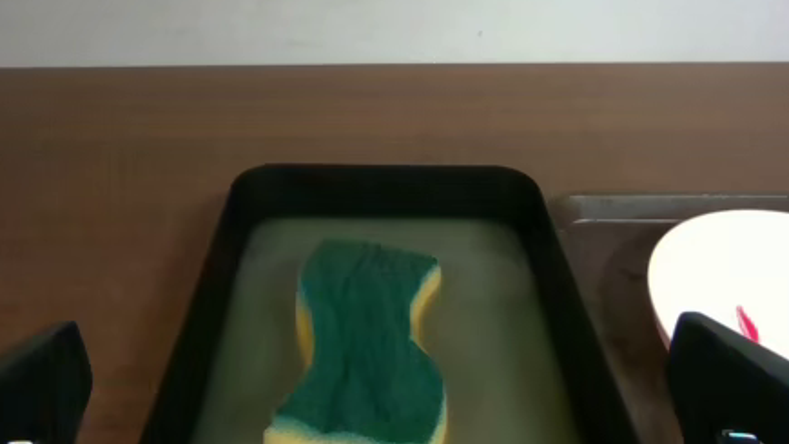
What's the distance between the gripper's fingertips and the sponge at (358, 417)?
16 cm
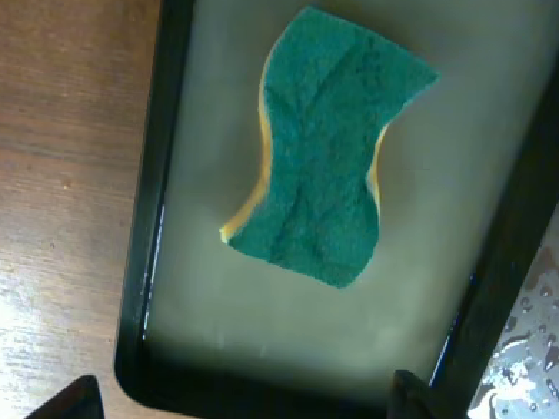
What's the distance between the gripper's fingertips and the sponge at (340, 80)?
15 cm
